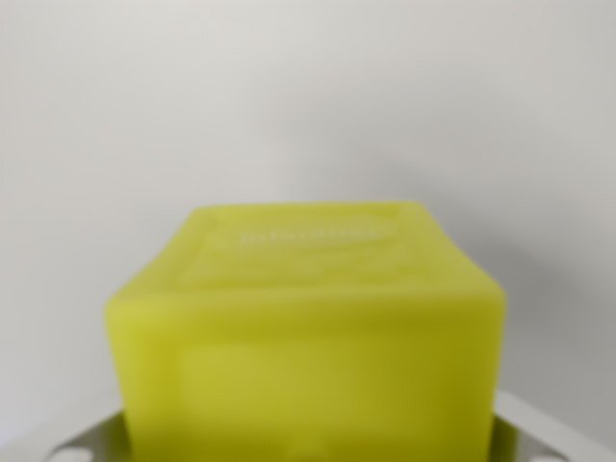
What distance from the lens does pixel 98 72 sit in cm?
22.4

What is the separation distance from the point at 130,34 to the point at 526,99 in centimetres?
18.3

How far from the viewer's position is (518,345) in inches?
10.38

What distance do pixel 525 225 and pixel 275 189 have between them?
126 millimetres

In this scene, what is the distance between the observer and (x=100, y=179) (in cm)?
23.7

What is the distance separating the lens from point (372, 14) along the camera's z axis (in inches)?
8.57

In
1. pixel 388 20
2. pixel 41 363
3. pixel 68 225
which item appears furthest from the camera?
pixel 41 363

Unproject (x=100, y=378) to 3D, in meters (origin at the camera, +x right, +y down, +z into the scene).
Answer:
(-0.117, 0.080, 0.267)

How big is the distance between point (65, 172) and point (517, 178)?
0.218m

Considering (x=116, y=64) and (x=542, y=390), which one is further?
(x=542, y=390)

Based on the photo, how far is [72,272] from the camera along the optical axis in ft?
0.822

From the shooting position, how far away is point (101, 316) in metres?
0.257

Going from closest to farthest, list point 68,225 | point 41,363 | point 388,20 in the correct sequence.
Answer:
point 388,20 → point 68,225 → point 41,363

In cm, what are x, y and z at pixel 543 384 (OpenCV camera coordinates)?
(12.5, 8.3, 27.0)

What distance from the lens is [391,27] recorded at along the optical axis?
0.719ft

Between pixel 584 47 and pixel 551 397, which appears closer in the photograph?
pixel 584 47

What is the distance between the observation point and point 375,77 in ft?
0.738

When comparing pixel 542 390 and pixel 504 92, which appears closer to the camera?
pixel 504 92

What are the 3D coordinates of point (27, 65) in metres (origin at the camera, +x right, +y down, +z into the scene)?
(-0.131, -0.076, 0.223)

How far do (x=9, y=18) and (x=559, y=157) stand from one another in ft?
0.855

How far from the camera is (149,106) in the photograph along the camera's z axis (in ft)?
0.749

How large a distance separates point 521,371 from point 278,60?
8.11 inches

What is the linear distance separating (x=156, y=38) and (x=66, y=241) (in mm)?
109
